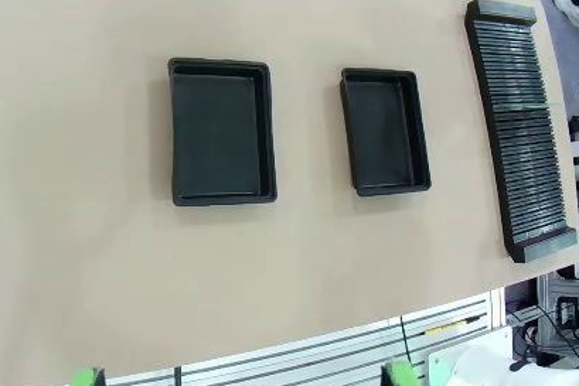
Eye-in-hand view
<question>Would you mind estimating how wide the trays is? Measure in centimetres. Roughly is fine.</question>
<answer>13</answer>
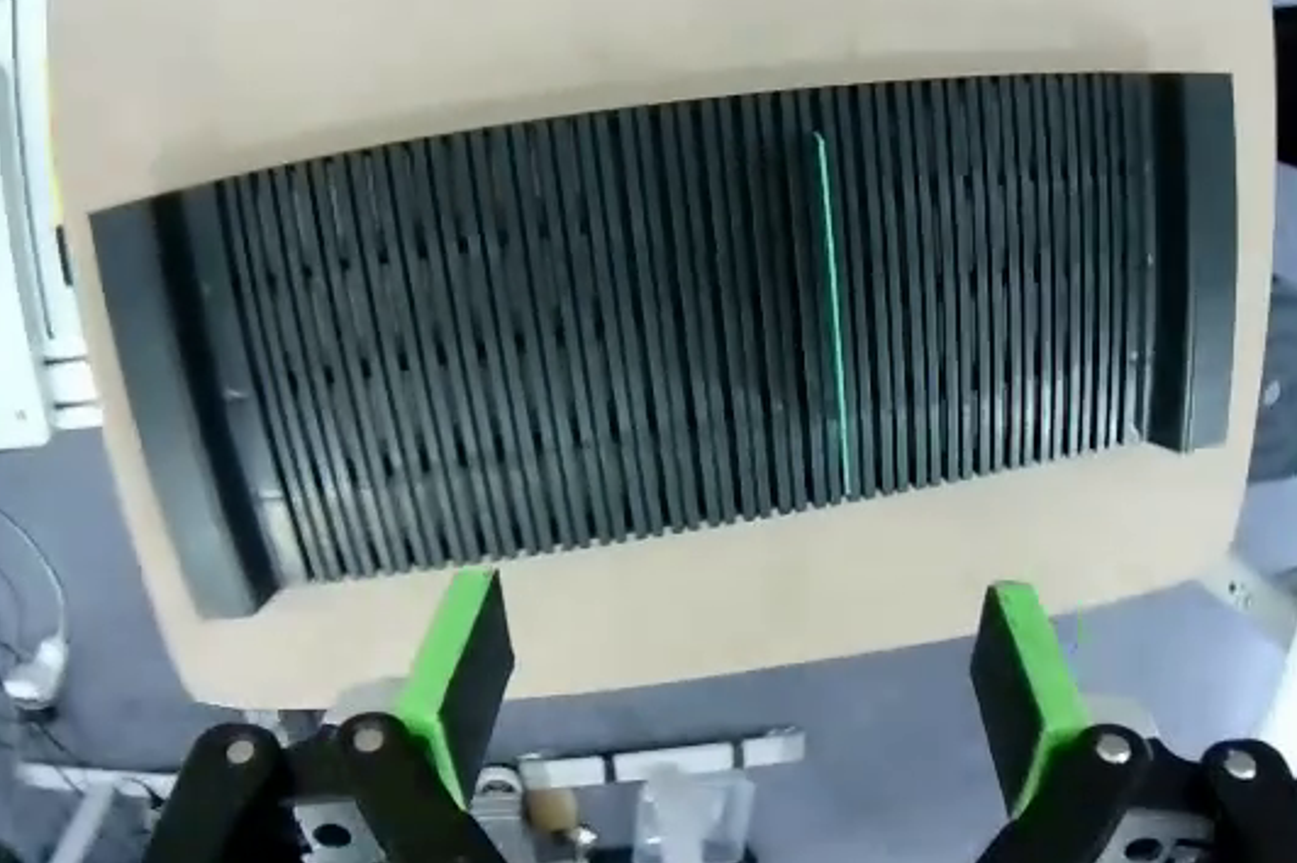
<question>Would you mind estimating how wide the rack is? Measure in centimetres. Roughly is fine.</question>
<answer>18</answer>
